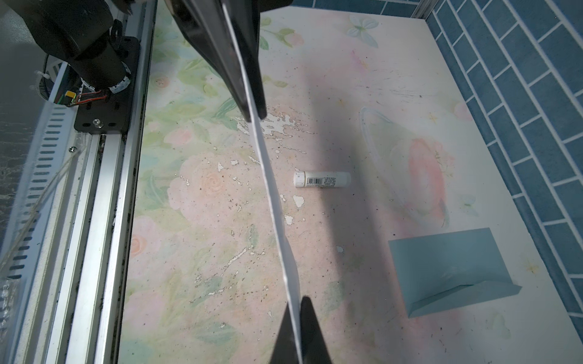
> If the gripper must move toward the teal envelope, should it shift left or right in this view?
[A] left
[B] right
B
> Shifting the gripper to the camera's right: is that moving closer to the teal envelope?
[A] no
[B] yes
B
